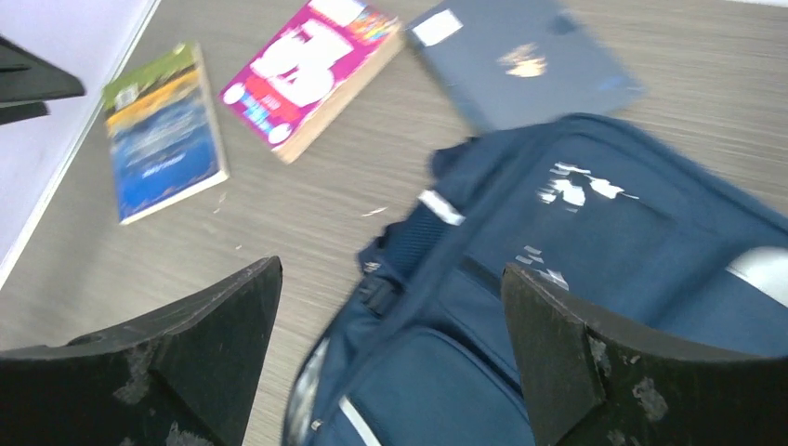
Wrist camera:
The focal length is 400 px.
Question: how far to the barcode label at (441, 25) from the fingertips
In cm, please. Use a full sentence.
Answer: The straight-line distance between the gripper tips and the barcode label at (441, 25) is 39.0 cm.

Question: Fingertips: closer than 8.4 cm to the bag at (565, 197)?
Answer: no

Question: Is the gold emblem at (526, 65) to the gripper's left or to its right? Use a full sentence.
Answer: With the gripper as reference, the gold emblem at (526, 65) sits to the right.

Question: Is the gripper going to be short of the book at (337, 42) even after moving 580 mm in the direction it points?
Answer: no

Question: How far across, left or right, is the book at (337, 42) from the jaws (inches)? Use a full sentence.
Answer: Centering the tool tip on the book at (337, 42) calls for a sideways translation of 2.6 in left.

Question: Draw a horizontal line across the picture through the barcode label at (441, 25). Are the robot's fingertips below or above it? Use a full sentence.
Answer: In the picture, the robot's fingertips are below the barcode label at (441, 25).

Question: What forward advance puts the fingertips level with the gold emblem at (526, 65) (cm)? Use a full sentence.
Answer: To be level with the gold emblem at (526, 65), the gripper must still advance 31.1 cm.

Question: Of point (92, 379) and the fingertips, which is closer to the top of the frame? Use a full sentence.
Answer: The fingertips are closer to the top edge than point (92, 379).

